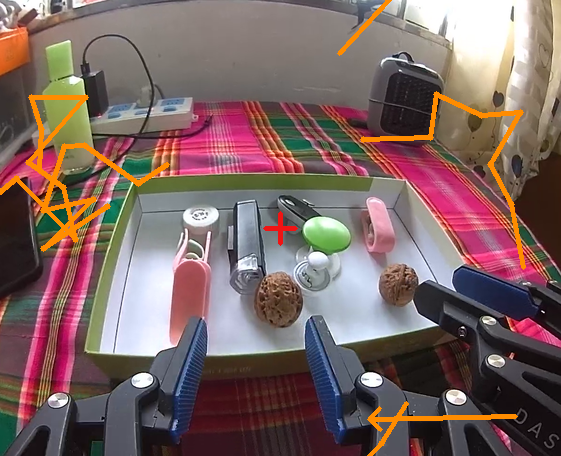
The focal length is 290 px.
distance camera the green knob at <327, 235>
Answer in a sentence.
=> As far as I can tell, the green knob at <327, 235> is 18.9 centimeters from the camera.
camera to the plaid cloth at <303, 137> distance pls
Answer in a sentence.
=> In this image, the depth of the plaid cloth at <303, 137> is roughly 38.5 centimeters.
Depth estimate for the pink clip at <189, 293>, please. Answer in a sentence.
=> In camera coordinates, the pink clip at <189, 293> has a depth of 14.2 centimeters.
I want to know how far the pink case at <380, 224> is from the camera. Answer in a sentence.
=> The camera sees the pink case at <380, 224> at a depth of 22.0 centimeters.
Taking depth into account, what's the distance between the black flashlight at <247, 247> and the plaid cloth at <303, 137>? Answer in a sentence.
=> The segment joining the black flashlight at <247, 247> and the plaid cloth at <303, 137> has a length of 25.3 centimeters.
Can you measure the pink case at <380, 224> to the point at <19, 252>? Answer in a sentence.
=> Between the pink case at <380, 224> and the point at <19, 252>, the distance is 29.6 centimeters.
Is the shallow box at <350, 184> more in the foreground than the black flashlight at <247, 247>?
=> No.
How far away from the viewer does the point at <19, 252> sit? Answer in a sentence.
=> The picture puts the point at <19, 252> at a depth of 16.6 centimeters.
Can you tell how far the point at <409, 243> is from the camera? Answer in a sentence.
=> Seen from the camera, the point at <409, 243> lies at a depth of 24.2 centimeters.
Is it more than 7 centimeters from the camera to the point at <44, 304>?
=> Yes.
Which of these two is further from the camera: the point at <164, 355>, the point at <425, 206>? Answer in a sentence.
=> Between the point at <164, 355> and the point at <425, 206>, the more distant from the lens is the point at <425, 206>.
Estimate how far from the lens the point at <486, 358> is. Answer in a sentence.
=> Measured from the camera, the point at <486, 358> is 7.4 centimeters away.
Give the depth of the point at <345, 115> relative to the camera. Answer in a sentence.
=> From the lens, the point at <345, 115> is about 48.9 centimeters away.
